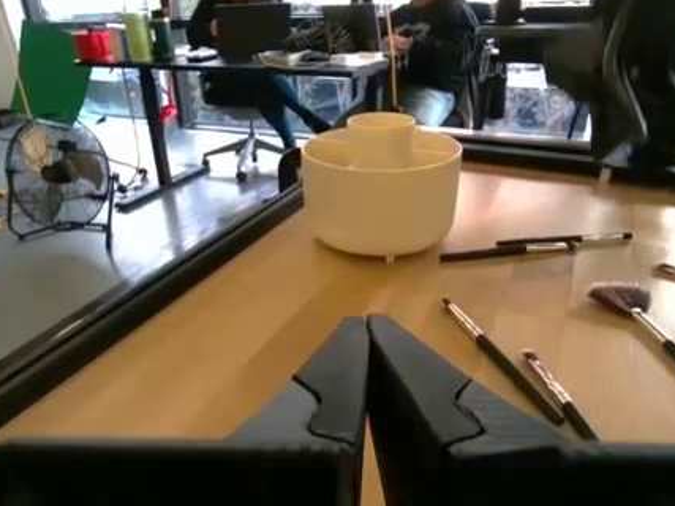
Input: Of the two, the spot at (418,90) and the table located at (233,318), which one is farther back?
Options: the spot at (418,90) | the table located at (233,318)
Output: the spot at (418,90)
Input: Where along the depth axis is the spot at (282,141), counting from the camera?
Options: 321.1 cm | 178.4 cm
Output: 321.1 cm
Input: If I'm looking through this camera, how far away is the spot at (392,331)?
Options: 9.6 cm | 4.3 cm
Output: 9.6 cm
